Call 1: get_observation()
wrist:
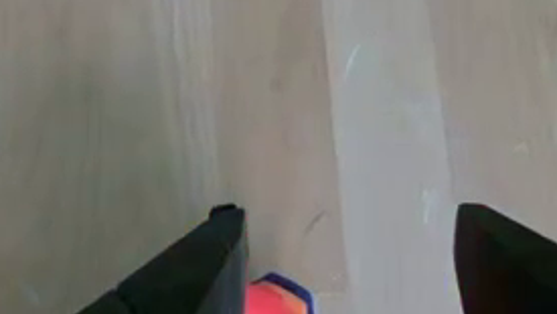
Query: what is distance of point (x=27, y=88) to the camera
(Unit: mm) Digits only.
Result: 265
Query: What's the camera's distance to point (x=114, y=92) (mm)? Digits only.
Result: 267
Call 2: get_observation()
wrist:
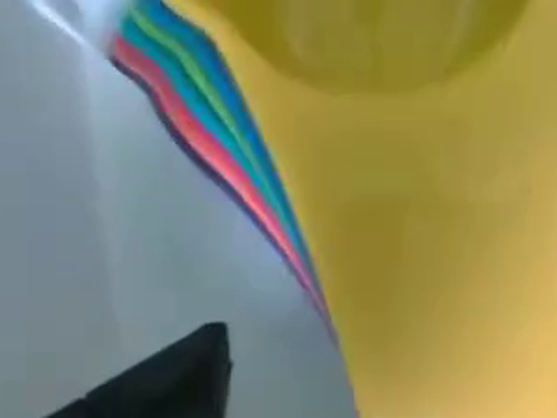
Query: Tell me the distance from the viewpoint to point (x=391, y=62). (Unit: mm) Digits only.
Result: 78
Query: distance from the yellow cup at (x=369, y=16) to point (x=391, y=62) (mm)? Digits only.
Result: 7
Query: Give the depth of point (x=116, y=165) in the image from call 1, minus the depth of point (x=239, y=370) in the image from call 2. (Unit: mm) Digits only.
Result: 102
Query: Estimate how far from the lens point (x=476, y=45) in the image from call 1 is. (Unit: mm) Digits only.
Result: 283
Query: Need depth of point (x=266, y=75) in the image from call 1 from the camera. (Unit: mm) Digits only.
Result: 273
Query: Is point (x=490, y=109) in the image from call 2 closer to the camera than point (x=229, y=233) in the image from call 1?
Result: Yes.
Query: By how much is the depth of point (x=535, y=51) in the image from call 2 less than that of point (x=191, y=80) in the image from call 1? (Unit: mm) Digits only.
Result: 200
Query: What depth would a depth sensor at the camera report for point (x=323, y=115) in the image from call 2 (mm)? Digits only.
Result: 74
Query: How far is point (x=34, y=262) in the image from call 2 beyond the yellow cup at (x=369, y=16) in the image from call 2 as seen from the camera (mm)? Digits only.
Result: 69
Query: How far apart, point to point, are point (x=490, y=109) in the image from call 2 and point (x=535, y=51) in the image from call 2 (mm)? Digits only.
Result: 8
